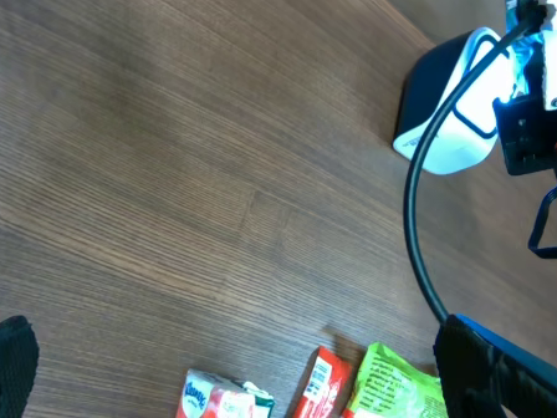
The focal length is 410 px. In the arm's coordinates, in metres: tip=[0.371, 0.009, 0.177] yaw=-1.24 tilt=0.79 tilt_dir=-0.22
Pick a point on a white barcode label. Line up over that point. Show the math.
White barcode label: at (321, 370)
Going straight down, the gripper lands at: (95, 295)
Gap right in the image ≈ 0.184 m
Gap up in the image ≈ -0.062 m
Image right, in the arm's axes = (cos(yaw), sin(yaw)) = (cos(-1.24), sin(-1.24)) = (0.325, -0.946)
Image up, in the arm's axes = (-sin(yaw), cos(yaw)) = (0.946, 0.325)
Move = gap right × image right + gap up × image up = 0.184 × (0.325, -0.946) + (-0.062) × (0.946, 0.325) = (0.001, -0.194) m
Goal = tip + move = (0.371, 0.009) + (0.001, -0.194) = (0.372, -0.185) m
Distance to move = √(0.001² + (-0.194)²) = 0.194 m
Lined up before the move (within 0.02 m)? 0.194 ≥ 0.02, so no
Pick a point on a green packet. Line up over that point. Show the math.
Green packet: at (395, 392)
Going straight down, the gripper lands at: (95, 295)
Gap right in the image ≈ 0.249 m
Gap up in the image ≈ -0.082 m
Image right, in the arm's axes = (cos(yaw), sin(yaw)) = (cos(-1.24), sin(-1.24)) = (0.325, -0.946)
Image up, in the arm's axes = (-sin(yaw), cos(yaw)) = (0.946, 0.325)
Move = gap right × image right + gap up × image up = 0.249 × (0.325, -0.946) + (-0.082) × (0.946, 0.325) = (0.003, -0.262) m
Goal = tip + move = (0.371, 0.009) + (0.003, -0.262) = (0.374, -0.253) m
Distance to move = √(0.003² + (-0.262)²) = 0.262 m
Lined up before the move (within 0.02 m)? 0.262 ≥ 0.02, so no
